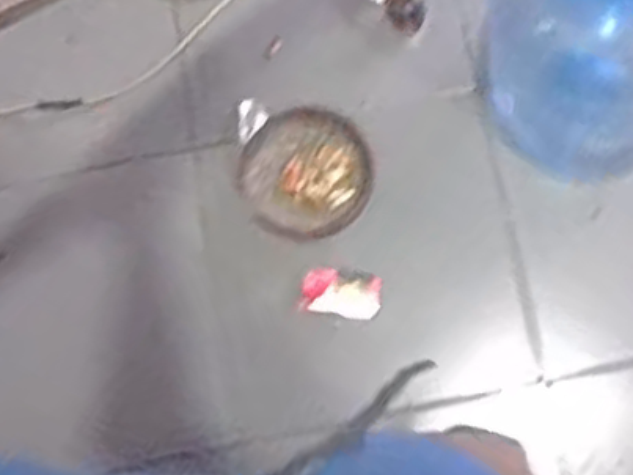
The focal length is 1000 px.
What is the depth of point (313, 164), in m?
1.329
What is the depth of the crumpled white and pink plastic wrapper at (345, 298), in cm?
131.2
